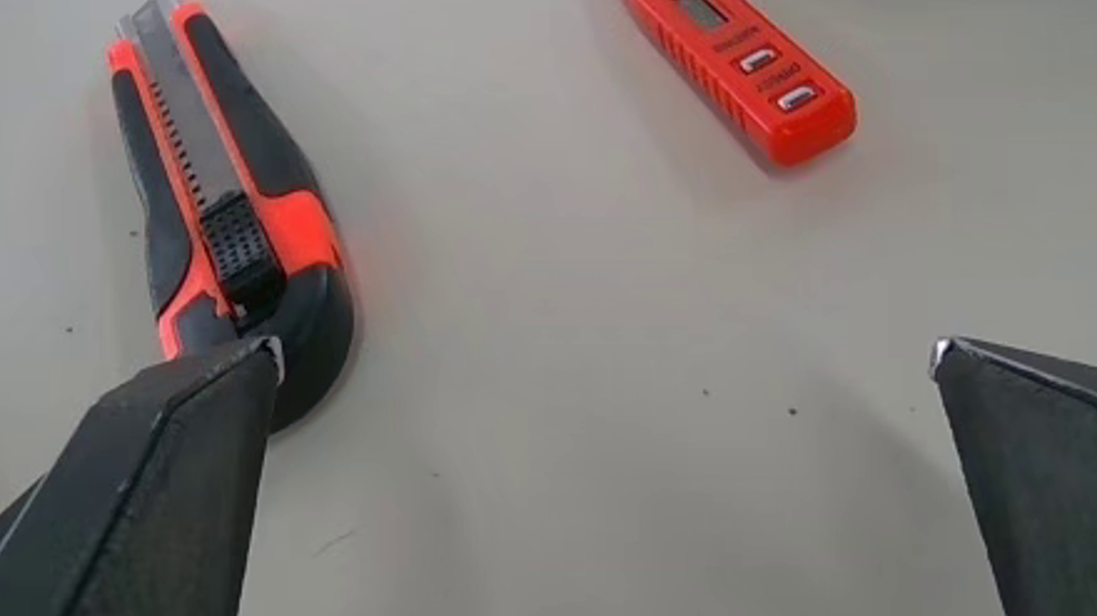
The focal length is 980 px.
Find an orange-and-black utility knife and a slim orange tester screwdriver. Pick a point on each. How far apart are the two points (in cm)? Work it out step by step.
Orange-and-black utility knife: at (243, 245), depth ≈ 16.7 cm
Slim orange tester screwdriver: at (724, 46), depth ≈ 17.0 cm
Offset across the image ≈ 9.0 cm
Depth offset = 17.0 − 16.7 = 0.3 cm
Total distance = √(offset across the image² + depth offset²) = √(9.0² + 0.3²) = 9.0 cm
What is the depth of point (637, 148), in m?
0.168
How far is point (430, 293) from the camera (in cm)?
16.4
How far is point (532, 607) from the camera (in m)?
0.129
